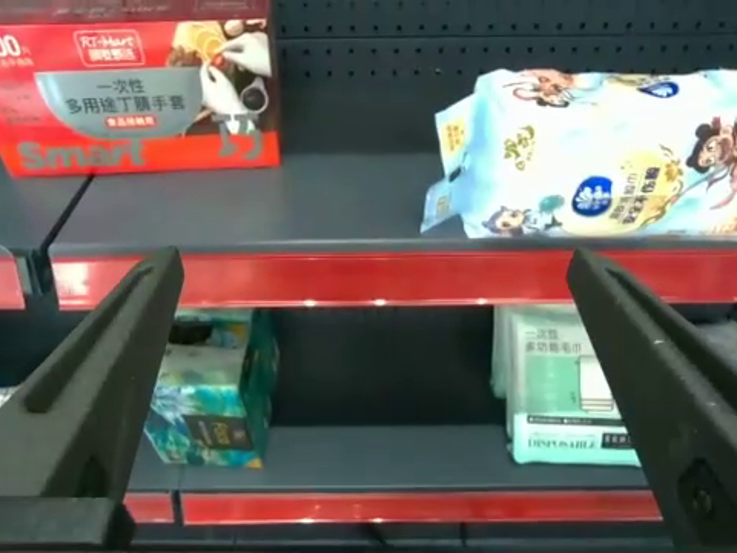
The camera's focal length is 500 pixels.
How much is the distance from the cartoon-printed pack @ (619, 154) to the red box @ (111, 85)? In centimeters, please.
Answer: I get 36.0 centimetres.
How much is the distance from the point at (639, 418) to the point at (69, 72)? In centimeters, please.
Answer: I get 42.2 centimetres.
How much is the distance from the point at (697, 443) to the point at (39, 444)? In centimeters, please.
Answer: I get 10.4 centimetres.
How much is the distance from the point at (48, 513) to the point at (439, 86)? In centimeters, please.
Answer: I get 56.8 centimetres.
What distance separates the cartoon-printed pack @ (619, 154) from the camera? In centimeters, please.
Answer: Close to 31.9 centimetres.
